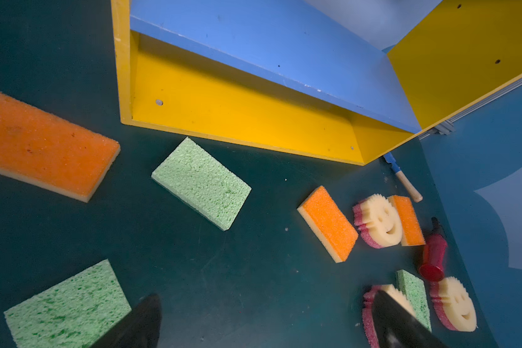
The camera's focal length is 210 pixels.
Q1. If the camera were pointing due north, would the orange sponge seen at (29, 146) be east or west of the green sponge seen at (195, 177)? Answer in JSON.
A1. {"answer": "west"}

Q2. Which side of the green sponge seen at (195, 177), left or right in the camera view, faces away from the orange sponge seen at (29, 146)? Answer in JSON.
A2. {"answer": "right"}

